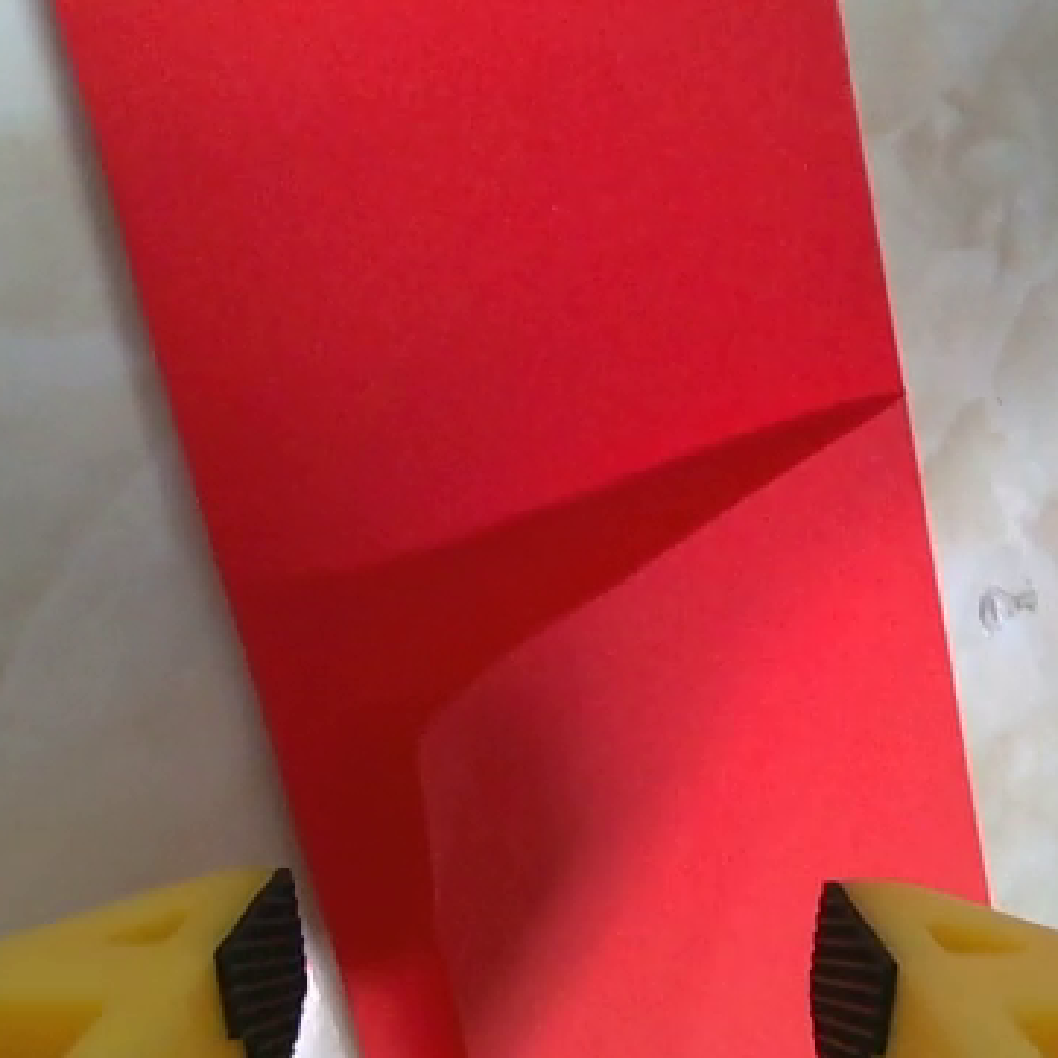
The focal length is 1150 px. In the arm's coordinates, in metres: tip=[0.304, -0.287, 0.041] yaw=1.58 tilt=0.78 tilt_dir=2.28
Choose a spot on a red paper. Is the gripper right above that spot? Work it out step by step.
Red paper: pixel (469, 92)
Where the gripper would land: (404, 858)
Gap right in the image ≈ 0.006 m
Gap up in the image ≈ 0.078 m
Image right, in the arm's axes = (cos(yaw), sin(yaw)) = (cos(1.58), sin(1.58)) = (-0.009, 1.000)
Image up, in the arm's axes = (-sin(yaw), cos(yaw)) = (-1.000, -0.009)
Move = gap right × image right + gap up × image up = 0.006 × (-0.009, 1.000) + 0.078 × (-1.000, -0.009) = (-0.078, 0.005) m
Goal = tip + move = (0.304, -0.287) + (-0.078, 0.005) = (0.226, -0.282) m
Length of the move = √((-0.078)² + 0.005²) = 0.078 m
Lined up (within 0.02 m)? 0.078 ≥ 0.02, so no
